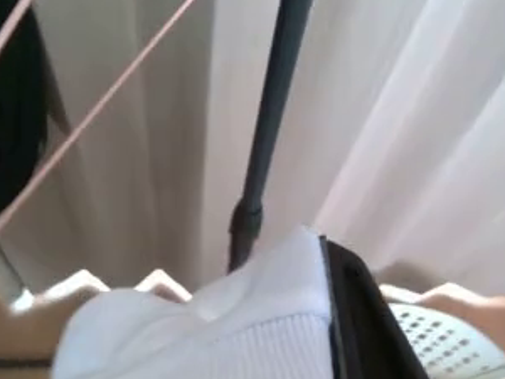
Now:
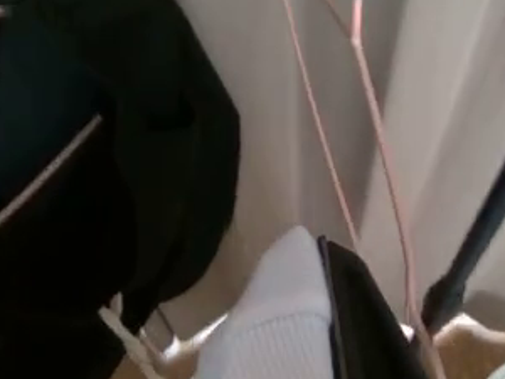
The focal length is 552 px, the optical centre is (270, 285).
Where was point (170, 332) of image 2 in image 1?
[20, 284]
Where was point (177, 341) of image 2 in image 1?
[29, 293]
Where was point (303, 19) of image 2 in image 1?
out of view
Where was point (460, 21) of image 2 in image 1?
out of view
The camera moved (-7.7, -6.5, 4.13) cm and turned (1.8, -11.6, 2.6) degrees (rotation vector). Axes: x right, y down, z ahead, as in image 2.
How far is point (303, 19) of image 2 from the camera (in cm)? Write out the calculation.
In image 1: out of view, so can't triangulate
Depth by eye: about 60.9 cm
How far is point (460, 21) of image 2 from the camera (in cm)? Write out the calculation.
In image 1: out of view, so can't triangulate
Depth by eye: about 60.9 cm
